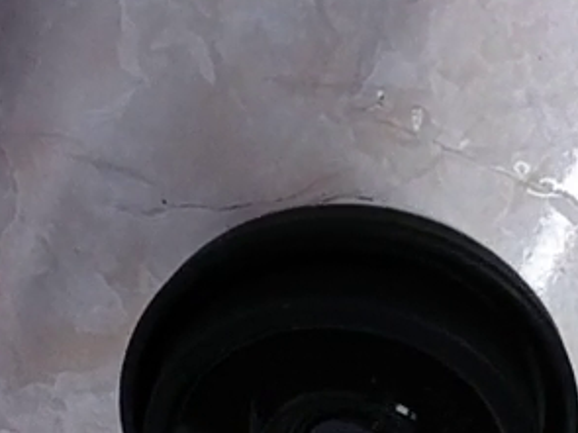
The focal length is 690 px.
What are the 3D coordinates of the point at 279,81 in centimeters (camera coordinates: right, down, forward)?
(-0.4, -4.6, 23.3)

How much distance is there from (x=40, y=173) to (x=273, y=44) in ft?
0.323

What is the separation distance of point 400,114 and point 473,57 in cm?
3.2

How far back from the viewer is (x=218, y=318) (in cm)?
11.4

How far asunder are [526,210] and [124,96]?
0.147 meters

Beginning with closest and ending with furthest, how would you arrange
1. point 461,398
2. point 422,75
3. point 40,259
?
point 461,398 < point 422,75 < point 40,259

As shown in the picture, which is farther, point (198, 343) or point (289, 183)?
point (289, 183)

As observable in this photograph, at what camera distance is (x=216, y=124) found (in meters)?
0.237

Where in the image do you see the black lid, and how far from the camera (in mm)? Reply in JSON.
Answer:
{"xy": [351, 402], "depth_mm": 112}

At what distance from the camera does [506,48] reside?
0.734ft

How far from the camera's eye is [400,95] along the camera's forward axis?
230 millimetres

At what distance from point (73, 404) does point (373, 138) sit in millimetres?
155

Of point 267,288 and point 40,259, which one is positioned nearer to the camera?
point 267,288

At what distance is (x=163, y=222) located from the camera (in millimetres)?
244

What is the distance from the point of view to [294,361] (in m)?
0.112

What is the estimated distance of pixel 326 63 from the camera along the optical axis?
230mm

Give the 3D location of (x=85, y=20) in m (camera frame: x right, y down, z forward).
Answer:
(-0.075, -0.069, 0.236)

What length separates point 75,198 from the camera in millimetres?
246
